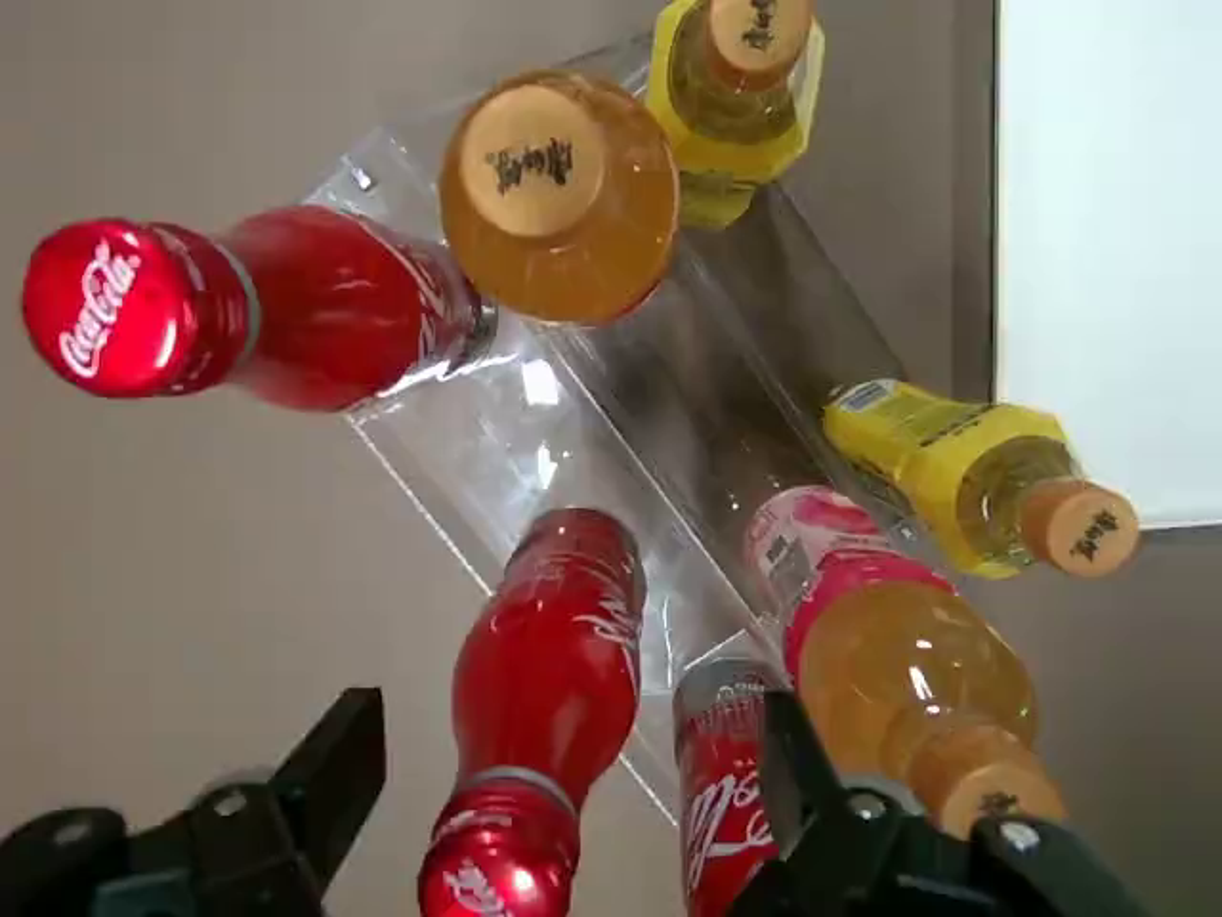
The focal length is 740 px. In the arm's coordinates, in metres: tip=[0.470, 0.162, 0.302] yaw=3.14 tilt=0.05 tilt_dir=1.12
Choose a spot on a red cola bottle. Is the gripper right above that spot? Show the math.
Red cola bottle: pixel (548, 660)
Going straight down, the gripper lands at: (587, 640)
Offset right in the picture ≈ -0.009 m
Offset up in the picture ≈ -0.001 m
Picture right, in the arm's axes = (cos(yaw), sin(yaw)) = (cos(3.14), sin(3.14)) = (-1.000, 0.002)
Picture up, in the arm's axes = (-sin(yaw), cos(yaw)) = (-0.002, -1.000)
Move = offset right · picture right + offset up · picture up = -0.009 · (-1.000, 0.002) + (-0.001) · (-0.002, -1.000) = (0.009, 0.001) m
New position = tip + move = (0.470, 0.162) + (0.009, 0.001) = (0.479, 0.163) m
Length of the move = √(0.009² + 0.001²) = 0.009 m
Lined up (within 0.02 m)? 0.009 < 0.02, so yes
